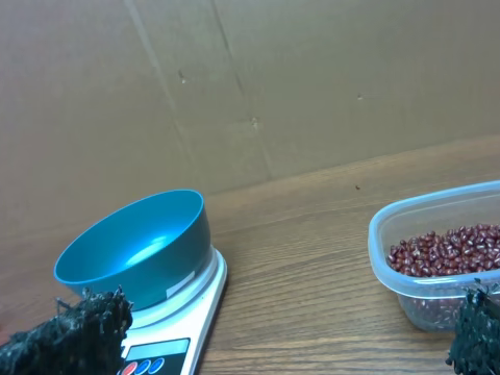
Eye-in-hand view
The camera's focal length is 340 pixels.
Across and up/down, how far is the scale at <164, 345> from where the TCP is pointing (centimetres)? Digits only. Use signs: + is left and up. +12.9, -20.4
The blue bowl at <166, 228> on the left side of the tool? yep
Ignoring left-right and up-down, how far ahead of the fingers along the gripper's pointing direction is the scale at <164, 345> (centimetres)? Digits only. 15.9
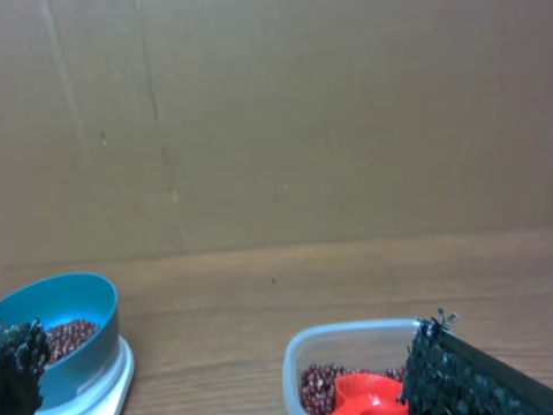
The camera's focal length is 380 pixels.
Across and up/down, how far is the orange scoop at <369, 392> from where the TCP is pointing (centimetres)? Digits only. Positive means left and up. -12.0, -21.4
The blue bowl at <67, 297> on the left side of the tool? yep
Ignoring left-right and up-down, how far ahead of the fingers along the gripper's pointing direction is the blue bowl at <67, 297> (centimetres)? Digits only. 31.0
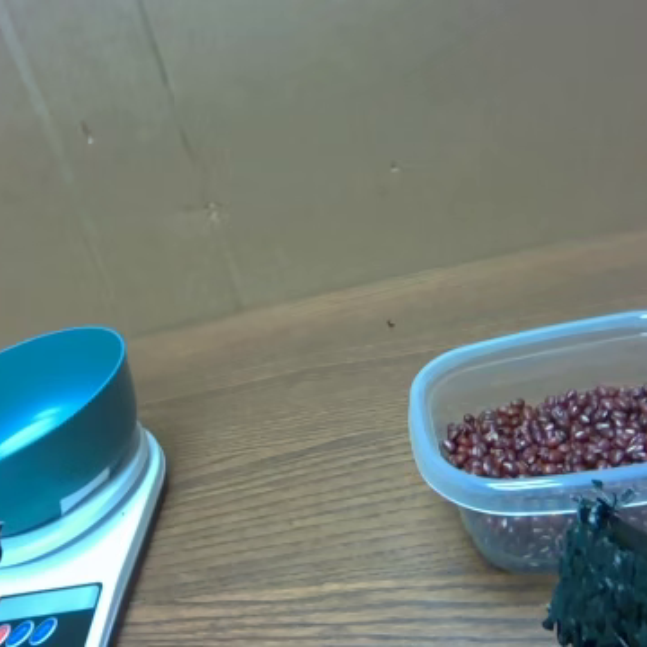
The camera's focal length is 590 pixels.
Across and up/down, how far is the scale at <56, 595> from where the TCP is pointing (centimetres)? Digits only. Count left and up as positive. +12.9, -20.4
The blue bowl at <35, 457> on the left side of the tool? yep
Ignoring left-right and up-down, how far ahead of the fingers along the gripper's pointing direction is the scale at <56, 595> (centimetres)? Digits only. 15.9
